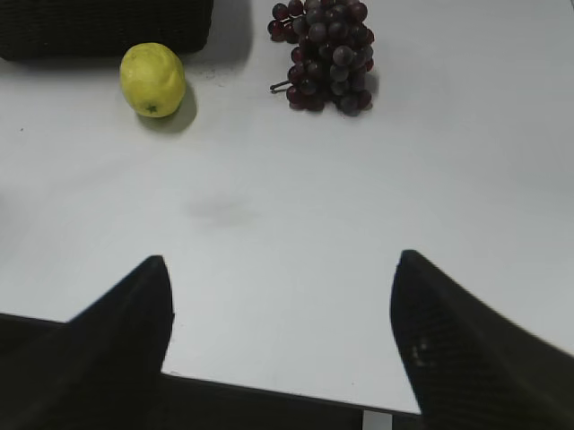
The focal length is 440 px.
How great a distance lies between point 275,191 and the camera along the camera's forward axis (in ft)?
1.31

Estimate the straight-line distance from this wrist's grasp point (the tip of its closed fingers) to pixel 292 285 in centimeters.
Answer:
23.2

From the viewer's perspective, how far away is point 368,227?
1.229 feet

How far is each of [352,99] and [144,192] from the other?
218 mm

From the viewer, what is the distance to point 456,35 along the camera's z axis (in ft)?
1.67

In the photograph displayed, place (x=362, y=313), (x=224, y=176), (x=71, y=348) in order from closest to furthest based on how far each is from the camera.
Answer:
1. (x=71, y=348)
2. (x=362, y=313)
3. (x=224, y=176)

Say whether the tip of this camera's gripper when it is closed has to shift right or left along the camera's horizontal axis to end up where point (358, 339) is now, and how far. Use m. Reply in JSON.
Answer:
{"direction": "right", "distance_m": 0.052}

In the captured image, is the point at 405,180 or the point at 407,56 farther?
the point at 407,56

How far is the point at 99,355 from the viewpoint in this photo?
0.251 feet

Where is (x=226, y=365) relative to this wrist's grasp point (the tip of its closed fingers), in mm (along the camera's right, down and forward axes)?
(-44, 94, 197)

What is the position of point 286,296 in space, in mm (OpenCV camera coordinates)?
(-2, 77, 344)

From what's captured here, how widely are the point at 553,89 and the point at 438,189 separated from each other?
0.18 meters

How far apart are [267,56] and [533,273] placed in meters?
0.35

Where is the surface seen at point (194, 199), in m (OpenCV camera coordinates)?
(-0.086, 0.001, 0.399)

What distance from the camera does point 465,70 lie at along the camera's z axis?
1.564 feet

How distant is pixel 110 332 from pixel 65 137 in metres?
0.42

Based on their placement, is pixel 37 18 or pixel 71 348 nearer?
pixel 71 348

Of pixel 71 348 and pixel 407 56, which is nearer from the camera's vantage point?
pixel 71 348

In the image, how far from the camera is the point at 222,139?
43.7 centimetres

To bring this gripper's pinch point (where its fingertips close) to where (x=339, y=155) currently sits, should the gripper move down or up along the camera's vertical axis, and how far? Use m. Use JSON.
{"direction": "up", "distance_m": 0.067}

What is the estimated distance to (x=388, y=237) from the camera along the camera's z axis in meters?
0.37

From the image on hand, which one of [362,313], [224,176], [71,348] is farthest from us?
[224,176]

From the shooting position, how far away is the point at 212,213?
1.279 feet

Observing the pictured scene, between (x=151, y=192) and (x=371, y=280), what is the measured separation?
21.3cm

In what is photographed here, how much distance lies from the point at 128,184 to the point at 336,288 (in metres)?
0.21

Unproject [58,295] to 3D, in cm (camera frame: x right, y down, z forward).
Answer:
(-18.4, 7.7, 35.4)

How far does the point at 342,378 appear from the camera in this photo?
1.013ft
